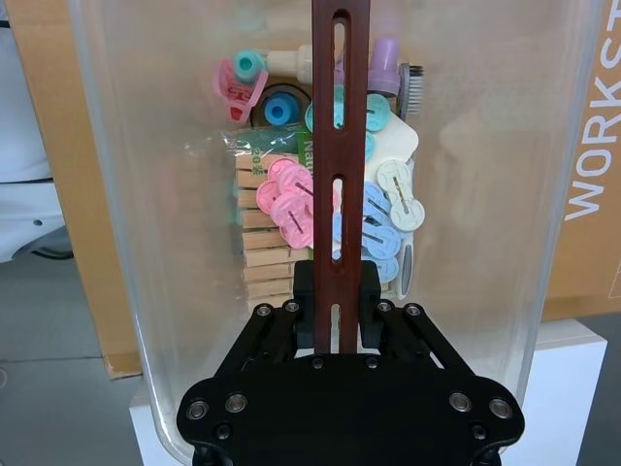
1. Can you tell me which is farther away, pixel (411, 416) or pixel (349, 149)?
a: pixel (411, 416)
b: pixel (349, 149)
b
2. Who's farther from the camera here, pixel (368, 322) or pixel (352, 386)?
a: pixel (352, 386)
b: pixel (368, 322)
b
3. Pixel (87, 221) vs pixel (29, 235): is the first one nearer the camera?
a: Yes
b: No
a
